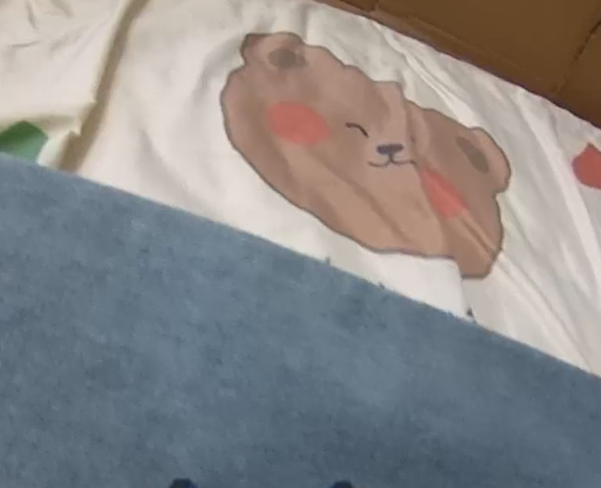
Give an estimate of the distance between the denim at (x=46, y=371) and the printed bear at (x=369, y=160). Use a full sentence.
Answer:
The distance of the denim at (x=46, y=371) from the printed bear at (x=369, y=160) is about 22.9 centimetres.
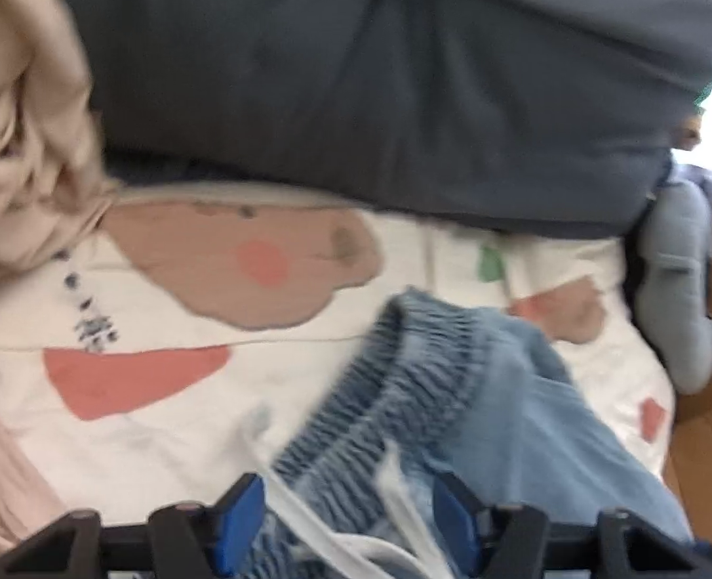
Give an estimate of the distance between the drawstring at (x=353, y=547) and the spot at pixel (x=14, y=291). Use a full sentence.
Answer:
The distance of the drawstring at (x=353, y=547) from the spot at pixel (x=14, y=291) is about 18.4 centimetres.
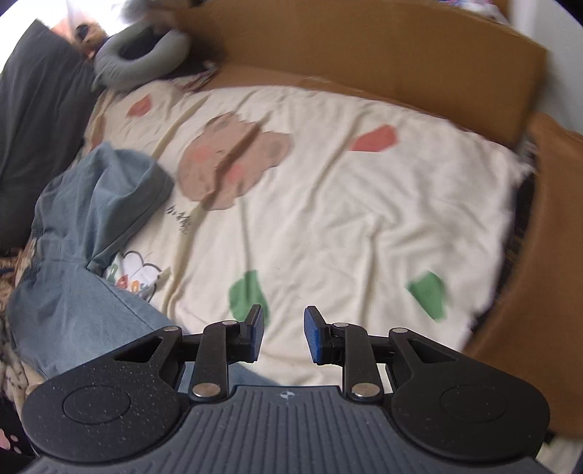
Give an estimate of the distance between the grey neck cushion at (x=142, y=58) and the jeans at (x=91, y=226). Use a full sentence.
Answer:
The distance of the grey neck cushion at (x=142, y=58) from the jeans at (x=91, y=226) is about 47.6 centimetres.
